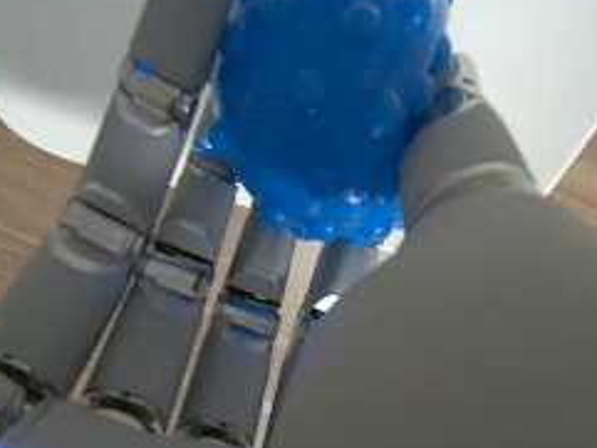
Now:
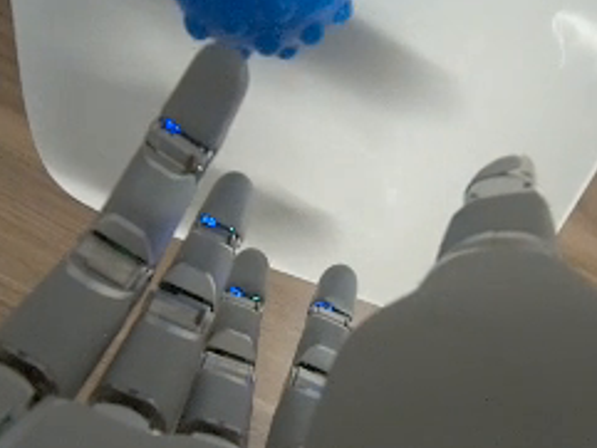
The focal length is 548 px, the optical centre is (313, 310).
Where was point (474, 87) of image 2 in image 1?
[481, 24]
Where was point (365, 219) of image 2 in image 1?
hidden
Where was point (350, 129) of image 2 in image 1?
hidden
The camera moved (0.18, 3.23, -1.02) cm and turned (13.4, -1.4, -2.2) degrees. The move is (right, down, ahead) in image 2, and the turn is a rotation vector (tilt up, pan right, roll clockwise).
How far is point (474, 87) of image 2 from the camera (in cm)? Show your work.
Match in image 1: (481, 24)
Lens distortion: small, but non-square pixels can throw off triangulation
Depth by eye ≈ 18.2 cm
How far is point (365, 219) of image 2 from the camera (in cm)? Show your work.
Match in image 1: hidden, so can't triangulate
Depth by eye ≈ 21.7 cm
